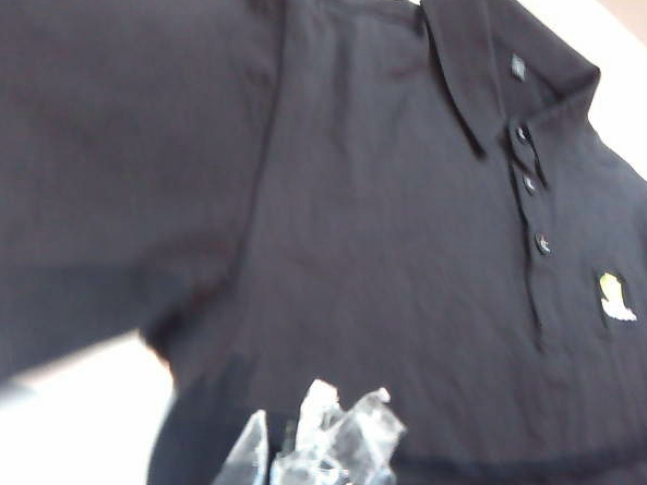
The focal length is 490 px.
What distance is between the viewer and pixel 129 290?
0.177 m

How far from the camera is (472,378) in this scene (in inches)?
10.55

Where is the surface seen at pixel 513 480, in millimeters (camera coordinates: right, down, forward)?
(98, 123, 258)

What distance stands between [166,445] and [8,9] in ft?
0.546

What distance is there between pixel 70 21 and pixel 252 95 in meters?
0.080

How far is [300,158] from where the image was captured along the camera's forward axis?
0.803 feet

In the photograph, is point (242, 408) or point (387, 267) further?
point (387, 267)

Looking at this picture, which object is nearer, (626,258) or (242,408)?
(242,408)

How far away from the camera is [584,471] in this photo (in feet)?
0.972

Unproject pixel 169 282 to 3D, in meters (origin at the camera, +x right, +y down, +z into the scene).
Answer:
(-0.058, 0.015, 0.187)

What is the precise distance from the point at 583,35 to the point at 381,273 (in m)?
0.441

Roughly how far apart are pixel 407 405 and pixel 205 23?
0.669ft

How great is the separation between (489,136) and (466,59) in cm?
5.7

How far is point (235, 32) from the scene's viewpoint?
0.242m

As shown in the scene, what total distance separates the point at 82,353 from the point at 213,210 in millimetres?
74

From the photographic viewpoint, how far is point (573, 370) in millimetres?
329

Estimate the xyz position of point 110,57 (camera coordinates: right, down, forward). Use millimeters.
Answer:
(-85, -74, 199)

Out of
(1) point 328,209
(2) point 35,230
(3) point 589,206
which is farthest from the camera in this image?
(3) point 589,206

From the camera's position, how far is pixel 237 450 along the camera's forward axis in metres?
0.181

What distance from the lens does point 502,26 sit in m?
0.372

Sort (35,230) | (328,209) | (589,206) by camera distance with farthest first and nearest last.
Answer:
(589,206)
(328,209)
(35,230)

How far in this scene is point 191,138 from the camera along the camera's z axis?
0.211 m

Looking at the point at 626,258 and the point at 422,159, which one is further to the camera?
the point at 626,258
